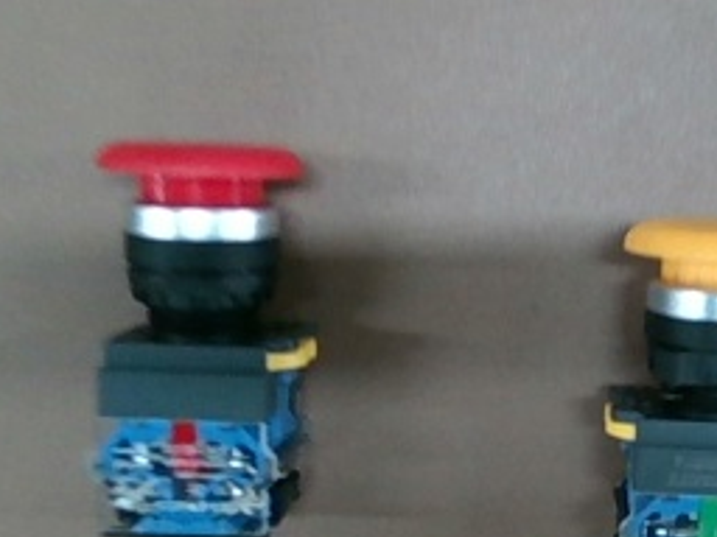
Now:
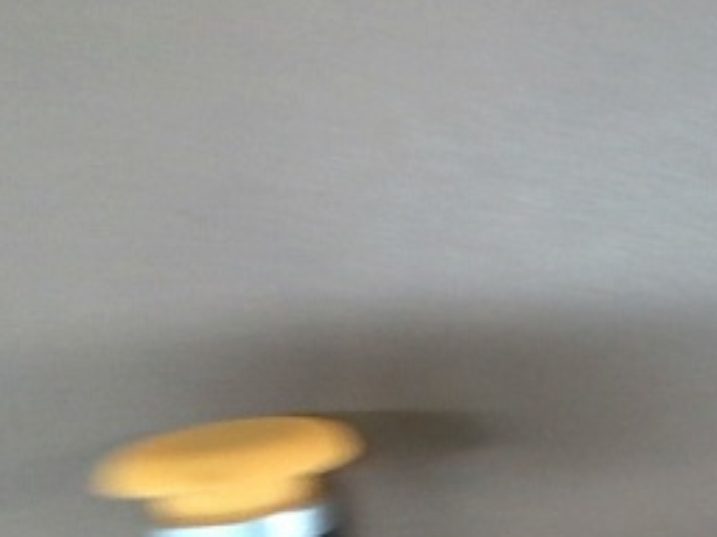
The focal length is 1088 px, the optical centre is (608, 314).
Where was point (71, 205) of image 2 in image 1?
[573, 11]
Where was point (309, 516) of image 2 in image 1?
out of view
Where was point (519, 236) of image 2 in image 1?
out of view
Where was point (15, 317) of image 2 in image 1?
[511, 103]
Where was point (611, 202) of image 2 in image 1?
out of view
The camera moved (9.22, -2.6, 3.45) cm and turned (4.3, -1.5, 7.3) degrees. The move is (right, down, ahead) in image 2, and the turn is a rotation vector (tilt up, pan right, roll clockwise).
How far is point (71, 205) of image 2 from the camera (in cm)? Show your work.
Same point in image 1: (573, 11)
Lens distortion: small
With the camera's turn undone = (573, 11) rotated by (-4.3, 1.5, -7.3) degrees = (569, 102)
Disparity in x = 569 − 71 = 498 px
Pixels from centre = 569 − 608 = -39 px
Depth = (focal length × move right − pixels from centre × move ahead) ÷ disparity = (1088 × 9.22 − (-39) × 3.45) ÷ 498 = (10031.36 − (-134.55)) ÷ 498 = 10165.91 ÷ 498 = 20.4 cm
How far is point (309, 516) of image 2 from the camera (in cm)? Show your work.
Same point in image 1: out of view, so can't triangulate
Depth ≈ 18.5 cm
